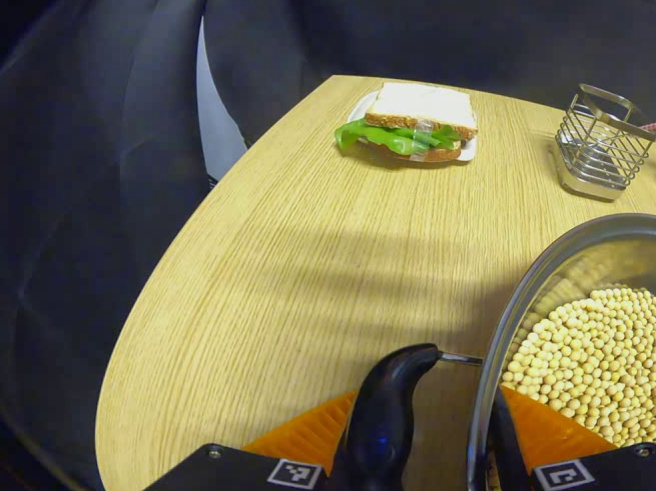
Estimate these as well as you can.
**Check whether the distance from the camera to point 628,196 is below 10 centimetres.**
No.

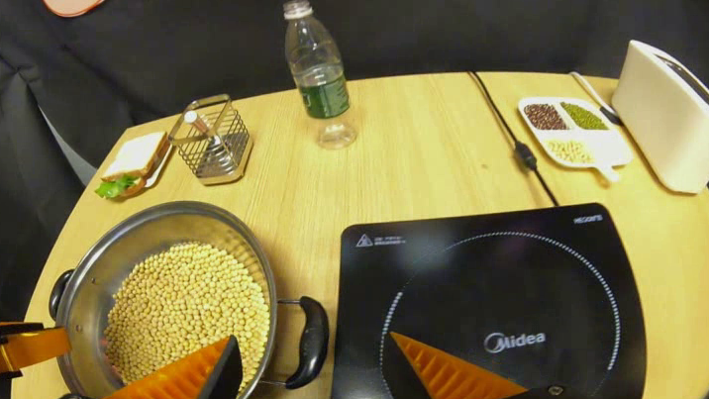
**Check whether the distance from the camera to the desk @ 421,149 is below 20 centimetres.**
No.

